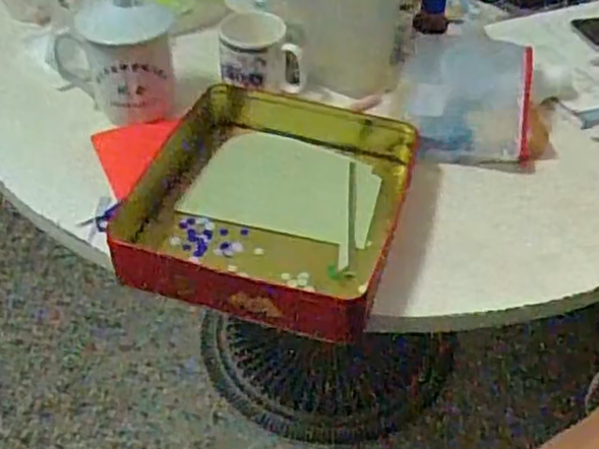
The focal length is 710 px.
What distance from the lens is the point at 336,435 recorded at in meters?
1.33

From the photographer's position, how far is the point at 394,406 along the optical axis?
1.33 meters

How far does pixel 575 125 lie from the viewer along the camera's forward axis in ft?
2.71

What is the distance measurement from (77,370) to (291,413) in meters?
0.44

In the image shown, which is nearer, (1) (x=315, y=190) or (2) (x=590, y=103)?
(1) (x=315, y=190)

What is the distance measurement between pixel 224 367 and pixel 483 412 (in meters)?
0.51

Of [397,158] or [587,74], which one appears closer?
[397,158]

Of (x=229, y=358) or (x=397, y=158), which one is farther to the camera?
(x=229, y=358)

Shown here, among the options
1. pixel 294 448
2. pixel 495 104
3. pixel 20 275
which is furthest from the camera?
pixel 20 275

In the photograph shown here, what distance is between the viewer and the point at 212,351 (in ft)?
4.58

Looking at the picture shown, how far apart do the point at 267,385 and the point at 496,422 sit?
0.44 m

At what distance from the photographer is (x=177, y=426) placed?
1.34 metres

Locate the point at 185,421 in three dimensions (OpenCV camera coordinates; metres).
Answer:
(-0.218, 0.378, 1.349)

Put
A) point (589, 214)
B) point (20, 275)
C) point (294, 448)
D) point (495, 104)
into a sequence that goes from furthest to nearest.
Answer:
point (20, 275)
point (294, 448)
point (495, 104)
point (589, 214)

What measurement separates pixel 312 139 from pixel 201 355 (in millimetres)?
746

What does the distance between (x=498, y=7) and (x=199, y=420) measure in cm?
89.9

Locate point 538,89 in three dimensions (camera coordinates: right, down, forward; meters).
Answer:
(0.290, -0.163, 0.856)

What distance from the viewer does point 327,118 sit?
776 millimetres

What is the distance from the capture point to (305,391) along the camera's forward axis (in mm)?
1364

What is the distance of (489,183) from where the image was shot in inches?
30.14

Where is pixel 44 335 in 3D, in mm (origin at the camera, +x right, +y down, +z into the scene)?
(-531, 233, 1481)

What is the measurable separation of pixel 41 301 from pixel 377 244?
1.06 metres

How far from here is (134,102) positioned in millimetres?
785
